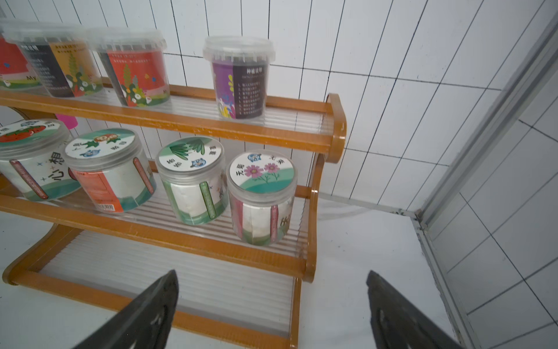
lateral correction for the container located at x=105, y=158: left
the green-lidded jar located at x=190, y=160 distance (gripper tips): 18.5 cm
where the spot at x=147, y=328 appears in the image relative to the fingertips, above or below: below
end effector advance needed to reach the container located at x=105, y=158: 15.7 cm
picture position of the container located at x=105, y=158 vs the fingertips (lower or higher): higher
